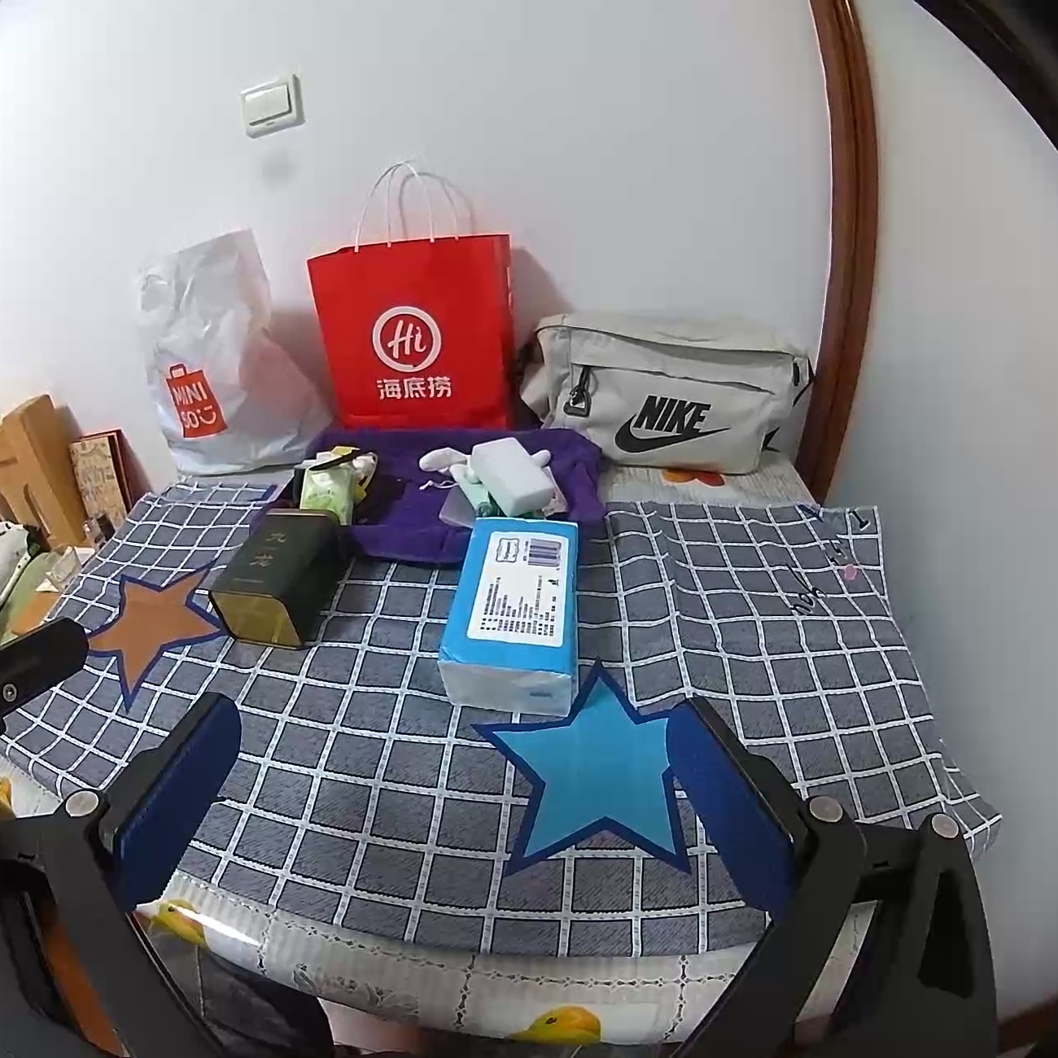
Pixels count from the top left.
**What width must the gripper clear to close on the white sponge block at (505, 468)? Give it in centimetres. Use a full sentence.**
Edge to edge, the white sponge block at (505, 468) spans 5.5 centimetres.

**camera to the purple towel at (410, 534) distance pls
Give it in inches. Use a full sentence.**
The distance between the lens and the purple towel at (410, 534) is 18.0 inches.

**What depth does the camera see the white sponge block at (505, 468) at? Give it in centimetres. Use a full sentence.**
The white sponge block at (505, 468) appears at a camera distance of 48.4 centimetres.

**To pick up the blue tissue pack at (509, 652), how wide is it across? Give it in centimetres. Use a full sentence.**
The width across the blue tissue pack at (509, 652) works out to 8.9 centimetres.

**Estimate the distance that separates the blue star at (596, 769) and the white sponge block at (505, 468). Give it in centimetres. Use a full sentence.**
Measured in 3D, the distance from the blue star at (596, 769) to the white sponge block at (505, 468) is 29.4 centimetres.

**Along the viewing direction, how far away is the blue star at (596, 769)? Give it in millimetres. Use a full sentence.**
Seen from the camera, the blue star at (596, 769) lies at a depth of 299 millimetres.

